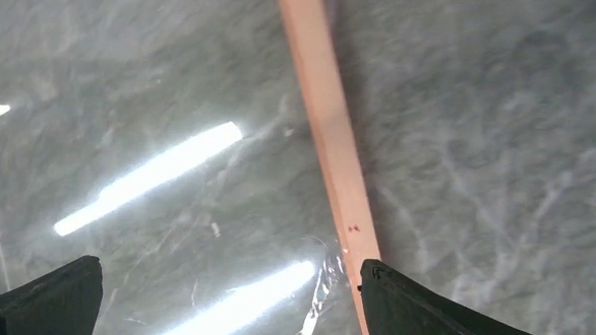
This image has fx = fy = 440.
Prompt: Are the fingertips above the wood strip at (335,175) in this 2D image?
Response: No.

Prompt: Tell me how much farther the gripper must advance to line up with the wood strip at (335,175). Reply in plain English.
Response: The fingertips would come level with the wood strip at (335,175) after a forward move of 7.4 cm.

